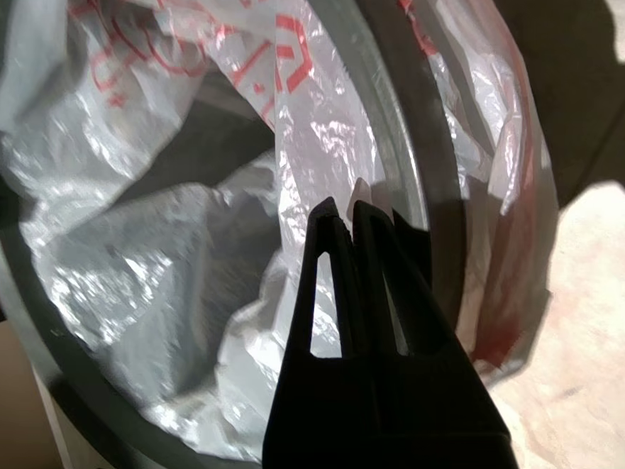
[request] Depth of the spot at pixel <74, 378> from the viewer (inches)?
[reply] 9.3 inches
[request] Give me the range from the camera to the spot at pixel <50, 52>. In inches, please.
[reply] 8.3 inches
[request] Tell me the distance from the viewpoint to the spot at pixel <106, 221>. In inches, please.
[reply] 9.7 inches
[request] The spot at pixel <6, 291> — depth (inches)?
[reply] 9.4 inches
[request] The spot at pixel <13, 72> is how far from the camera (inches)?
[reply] 8.6 inches
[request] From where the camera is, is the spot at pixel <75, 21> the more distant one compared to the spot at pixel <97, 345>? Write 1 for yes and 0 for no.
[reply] 0
